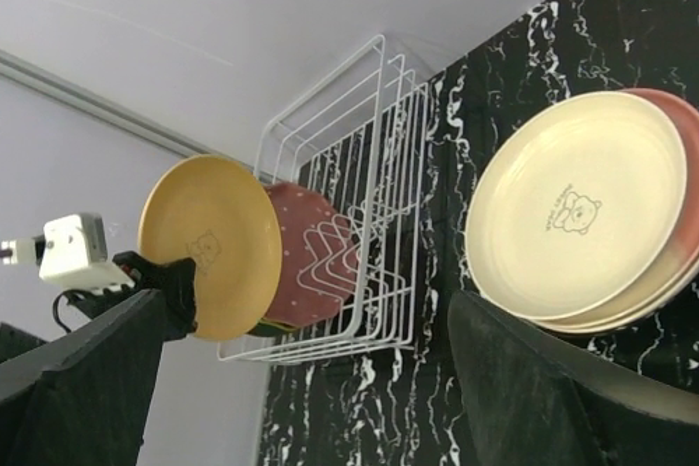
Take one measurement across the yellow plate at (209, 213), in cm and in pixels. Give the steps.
Physical size ≈ 18.9 cm
Edge pixels: (168, 171), (263, 312)
Size in the image = √((263 − 168)² + (312 − 171)²) = 170 px
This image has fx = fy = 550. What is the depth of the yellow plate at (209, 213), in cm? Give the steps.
Distance = focal length × physical size ÷ size in the image = 550 × 18.9 ÷ 170 = 61.1 cm
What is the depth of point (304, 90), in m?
0.836
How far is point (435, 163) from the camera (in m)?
0.710
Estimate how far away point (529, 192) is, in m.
0.500
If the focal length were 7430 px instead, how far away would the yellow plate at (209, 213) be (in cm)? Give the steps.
Distance = focal length × physical size ÷ size in the image = 7430 × 18.9 ÷ 170 = 826.0 cm
